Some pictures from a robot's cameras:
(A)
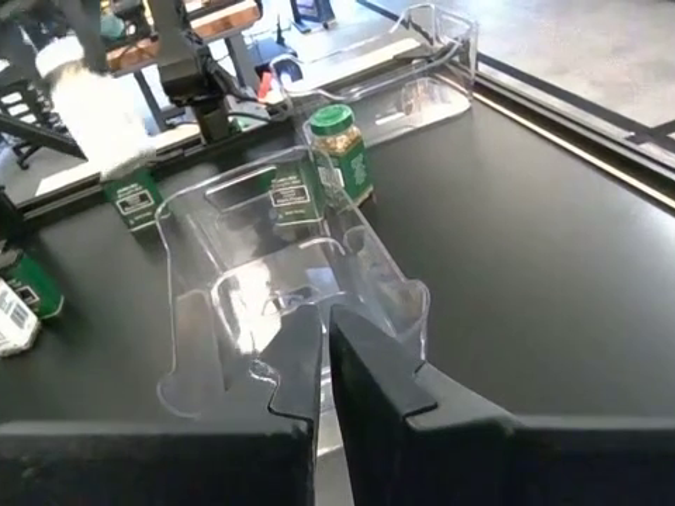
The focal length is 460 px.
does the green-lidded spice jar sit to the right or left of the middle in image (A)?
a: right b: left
b

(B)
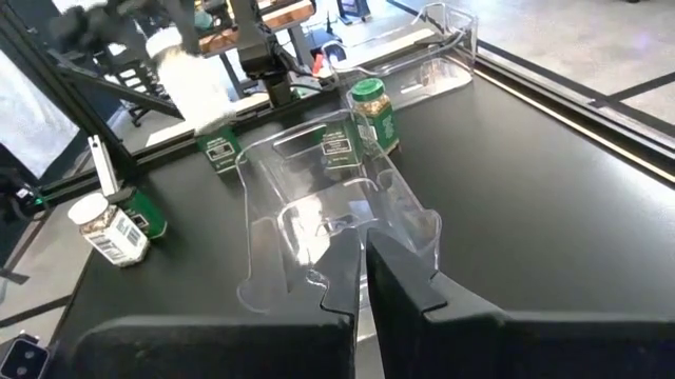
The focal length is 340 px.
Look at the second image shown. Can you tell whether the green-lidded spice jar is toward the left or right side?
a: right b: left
b

